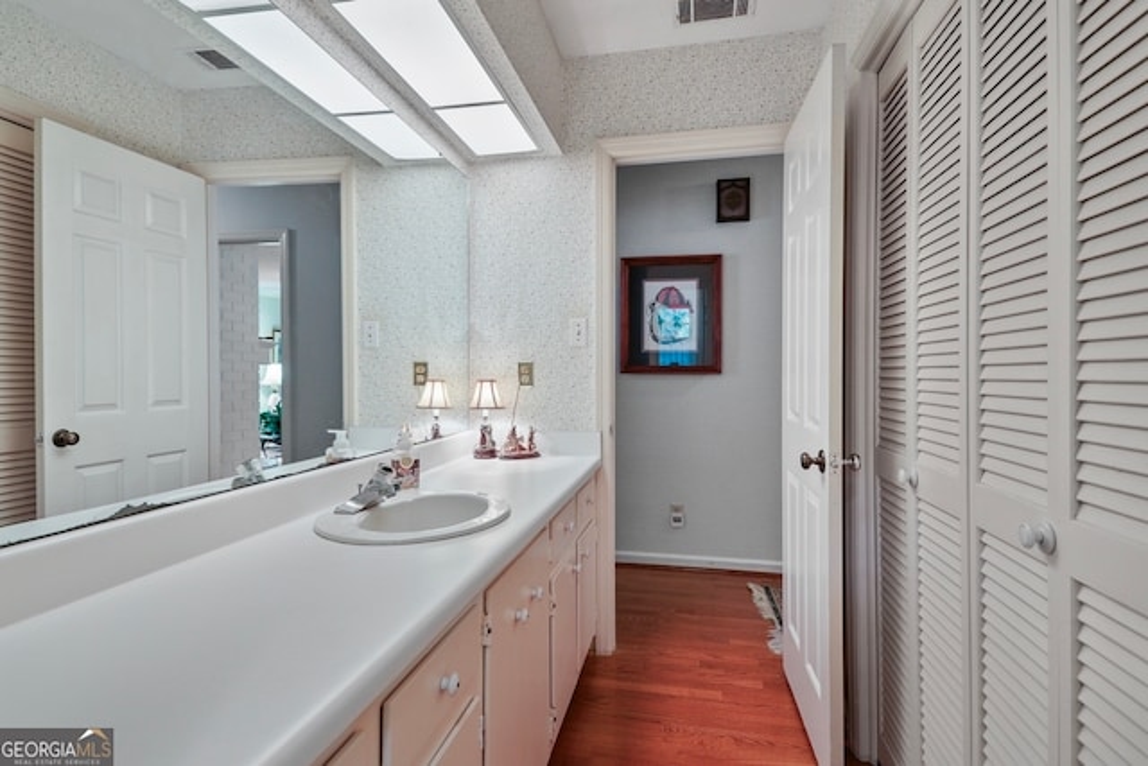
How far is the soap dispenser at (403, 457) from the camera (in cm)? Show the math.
Endpoints: (401, 426), (416, 488)
Actual span ~ 18.4 cm
Apparent span = sqrt((416 - 401)**2 + (488 - 426)**2) = 64 px
Focal length ~ 530 px
Distance = focal length * actual span / apparent span = 530 * 18.4 / 64 = 152.4 cm
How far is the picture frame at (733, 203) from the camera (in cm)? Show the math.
Endpoints: (732, 178), (732, 222)
Actual span ~ 25.5 cm
Apparent span = 222 - 178 = 44 px
Distance = focal length * actual span / apparent span = 530 * 25.5 / 44 = 307.2 cm
